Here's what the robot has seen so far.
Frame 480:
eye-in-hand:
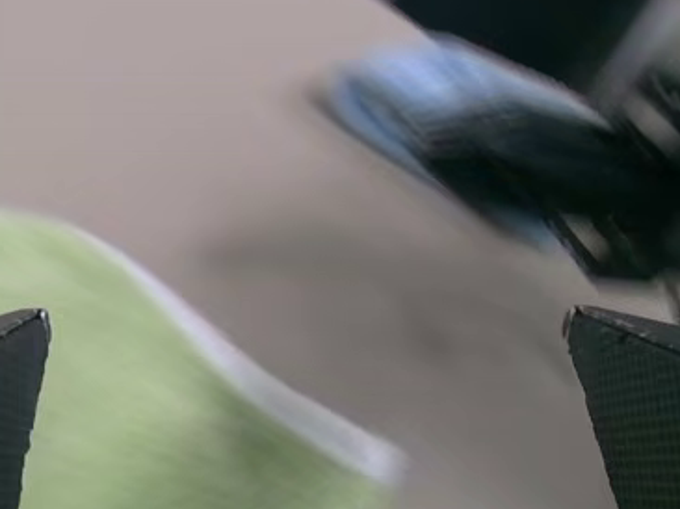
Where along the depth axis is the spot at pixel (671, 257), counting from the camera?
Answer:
9.2 inches
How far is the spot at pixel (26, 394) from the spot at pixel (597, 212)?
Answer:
7.0 inches
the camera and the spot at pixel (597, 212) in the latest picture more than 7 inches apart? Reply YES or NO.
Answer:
YES
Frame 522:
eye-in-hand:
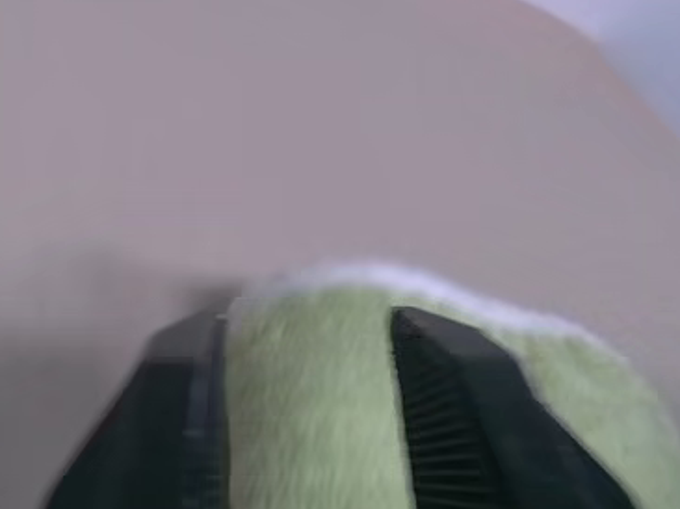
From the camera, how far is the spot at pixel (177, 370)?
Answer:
3.0 inches
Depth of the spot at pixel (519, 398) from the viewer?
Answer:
3.0 inches
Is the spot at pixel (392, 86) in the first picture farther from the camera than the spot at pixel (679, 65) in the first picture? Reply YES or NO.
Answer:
YES
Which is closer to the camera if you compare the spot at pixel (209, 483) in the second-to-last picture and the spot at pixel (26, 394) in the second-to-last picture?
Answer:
the spot at pixel (26, 394) in the second-to-last picture
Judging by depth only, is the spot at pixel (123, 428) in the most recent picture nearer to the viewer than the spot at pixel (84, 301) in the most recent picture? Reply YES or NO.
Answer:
YES
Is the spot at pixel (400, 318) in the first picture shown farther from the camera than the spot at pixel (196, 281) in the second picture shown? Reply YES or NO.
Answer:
YES
